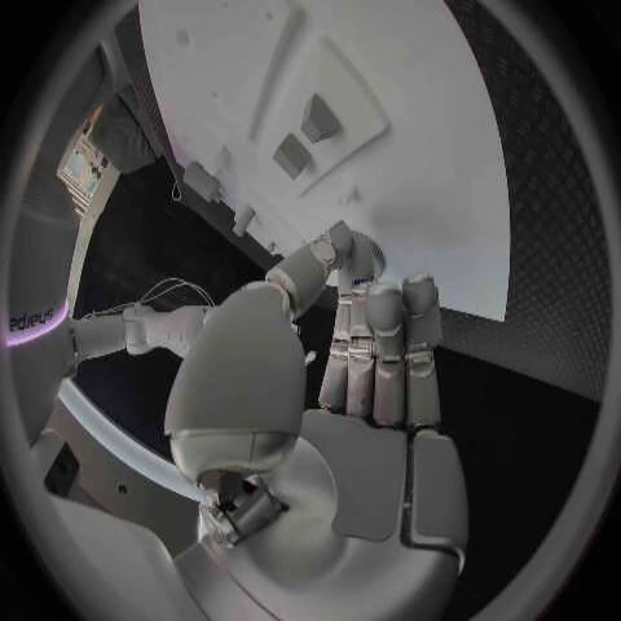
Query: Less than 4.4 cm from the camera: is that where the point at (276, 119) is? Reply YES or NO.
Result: NO
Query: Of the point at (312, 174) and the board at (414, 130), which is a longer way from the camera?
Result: point at (312, 174)
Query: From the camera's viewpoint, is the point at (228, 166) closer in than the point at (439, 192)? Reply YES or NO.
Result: NO
